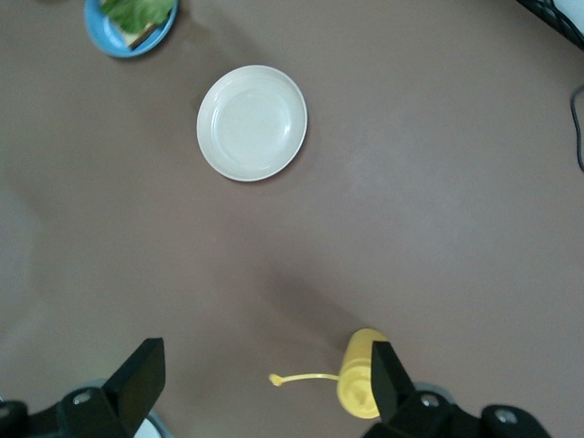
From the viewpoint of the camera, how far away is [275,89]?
0.603 meters

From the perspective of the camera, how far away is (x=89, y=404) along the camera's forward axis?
10.3cm

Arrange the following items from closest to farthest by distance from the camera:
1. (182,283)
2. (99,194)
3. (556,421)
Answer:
(556,421) → (182,283) → (99,194)

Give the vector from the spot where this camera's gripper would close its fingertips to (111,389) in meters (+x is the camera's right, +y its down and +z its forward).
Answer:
(-0.048, -0.005, -0.050)

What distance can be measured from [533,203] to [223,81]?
532 mm

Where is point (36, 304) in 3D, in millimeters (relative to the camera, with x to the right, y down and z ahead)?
(-536, 174, 726)

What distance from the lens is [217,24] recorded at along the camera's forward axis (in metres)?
0.645

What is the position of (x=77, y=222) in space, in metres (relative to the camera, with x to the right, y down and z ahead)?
(-0.438, 0.003, 0.707)

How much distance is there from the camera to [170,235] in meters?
0.657

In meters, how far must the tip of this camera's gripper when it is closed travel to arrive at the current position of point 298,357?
0.462

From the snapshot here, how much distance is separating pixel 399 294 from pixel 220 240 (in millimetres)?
318

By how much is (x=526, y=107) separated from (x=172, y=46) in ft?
2.027

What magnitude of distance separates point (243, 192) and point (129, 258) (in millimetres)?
264

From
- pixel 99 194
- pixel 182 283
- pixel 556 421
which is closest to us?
pixel 556 421

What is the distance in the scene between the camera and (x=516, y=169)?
522 mm

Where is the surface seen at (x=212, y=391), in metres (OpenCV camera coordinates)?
(-0.147, 0.307, 0.629)

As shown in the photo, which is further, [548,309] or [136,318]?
[136,318]

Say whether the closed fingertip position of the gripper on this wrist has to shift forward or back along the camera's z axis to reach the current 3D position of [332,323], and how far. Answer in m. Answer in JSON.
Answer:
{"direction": "forward", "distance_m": 0.417}

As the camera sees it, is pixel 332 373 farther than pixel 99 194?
No

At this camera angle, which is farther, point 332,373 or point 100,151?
point 100,151

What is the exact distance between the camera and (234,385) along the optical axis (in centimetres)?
62.0

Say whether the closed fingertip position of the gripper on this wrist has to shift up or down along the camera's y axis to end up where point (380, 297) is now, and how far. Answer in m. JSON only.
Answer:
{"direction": "down", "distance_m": 0.064}

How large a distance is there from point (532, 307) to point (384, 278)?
214mm

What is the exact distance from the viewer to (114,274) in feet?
2.242

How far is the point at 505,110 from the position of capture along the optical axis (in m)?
0.528

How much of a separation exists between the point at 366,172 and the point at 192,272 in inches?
13.98

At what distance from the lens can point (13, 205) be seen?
0.746 meters
